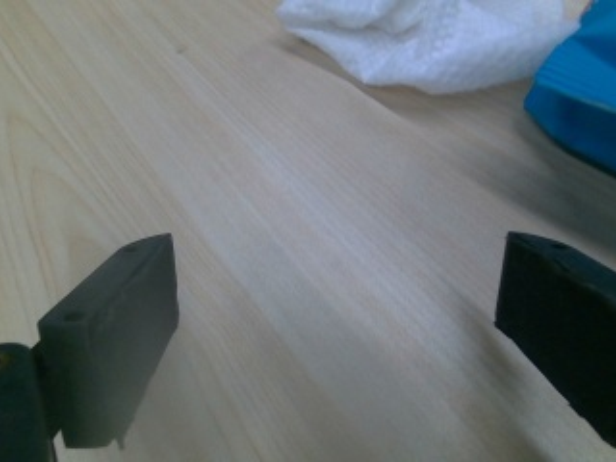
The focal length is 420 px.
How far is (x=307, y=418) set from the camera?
0.359 feet

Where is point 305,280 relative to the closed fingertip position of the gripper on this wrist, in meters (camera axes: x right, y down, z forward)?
(-0.007, 0.007, 0.016)

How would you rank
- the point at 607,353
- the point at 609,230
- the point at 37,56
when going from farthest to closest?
the point at 37,56 → the point at 609,230 → the point at 607,353

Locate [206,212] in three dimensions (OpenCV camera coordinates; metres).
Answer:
(-0.035, -0.006, 0.145)

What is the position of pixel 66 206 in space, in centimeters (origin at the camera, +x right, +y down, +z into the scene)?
(-9.1, -0.9, 15.4)

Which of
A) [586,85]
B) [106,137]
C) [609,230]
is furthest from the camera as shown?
[106,137]

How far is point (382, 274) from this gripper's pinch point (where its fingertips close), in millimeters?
21

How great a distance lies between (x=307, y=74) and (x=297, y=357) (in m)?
0.114

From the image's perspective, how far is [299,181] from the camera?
146mm

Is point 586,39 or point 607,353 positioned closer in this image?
point 607,353

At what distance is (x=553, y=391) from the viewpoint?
10.6cm

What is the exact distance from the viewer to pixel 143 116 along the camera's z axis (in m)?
0.172

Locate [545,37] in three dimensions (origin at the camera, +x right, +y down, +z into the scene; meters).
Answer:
(0.079, -0.064, 0.140)

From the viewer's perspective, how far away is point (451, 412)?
0.106m

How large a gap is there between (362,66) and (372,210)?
6.1 centimetres

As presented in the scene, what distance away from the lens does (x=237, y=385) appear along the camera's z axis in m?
0.116

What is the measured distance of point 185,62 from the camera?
0.606ft

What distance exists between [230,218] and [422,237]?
0.064 metres

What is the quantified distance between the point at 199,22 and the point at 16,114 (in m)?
0.093

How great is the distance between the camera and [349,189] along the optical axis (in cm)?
14.2

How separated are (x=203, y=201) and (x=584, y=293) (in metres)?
0.115

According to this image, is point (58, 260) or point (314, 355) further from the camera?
point (58, 260)

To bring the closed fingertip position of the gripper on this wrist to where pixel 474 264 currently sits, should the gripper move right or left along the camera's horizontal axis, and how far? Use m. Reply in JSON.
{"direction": "right", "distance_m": 0.043}

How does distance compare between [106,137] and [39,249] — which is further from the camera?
[106,137]

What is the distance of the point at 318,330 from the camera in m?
0.120

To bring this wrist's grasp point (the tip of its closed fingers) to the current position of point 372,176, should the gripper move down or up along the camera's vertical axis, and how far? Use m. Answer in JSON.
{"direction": "up", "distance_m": 0.027}

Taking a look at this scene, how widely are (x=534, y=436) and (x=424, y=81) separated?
0.113 meters
